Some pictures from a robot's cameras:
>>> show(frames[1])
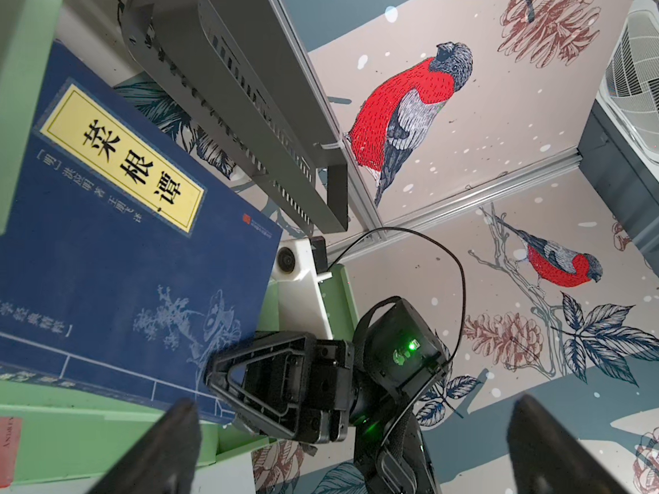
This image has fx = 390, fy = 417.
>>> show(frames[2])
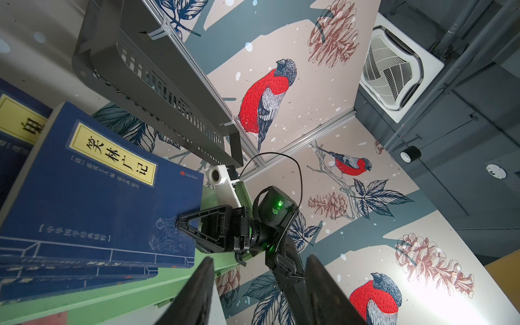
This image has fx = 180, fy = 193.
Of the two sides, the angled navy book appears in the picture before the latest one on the left.
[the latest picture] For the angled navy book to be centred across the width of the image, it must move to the right.
